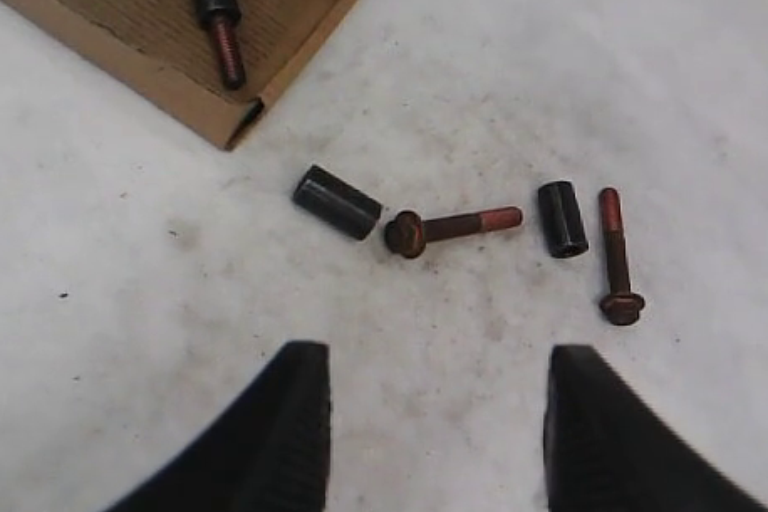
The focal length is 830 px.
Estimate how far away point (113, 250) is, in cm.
29.5
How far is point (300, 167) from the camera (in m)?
0.348
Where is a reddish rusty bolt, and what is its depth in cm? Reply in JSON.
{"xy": [453, 230], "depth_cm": 35.9}
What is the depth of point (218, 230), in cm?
31.7
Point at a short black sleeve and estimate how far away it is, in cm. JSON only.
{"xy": [337, 203], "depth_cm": 33.0}
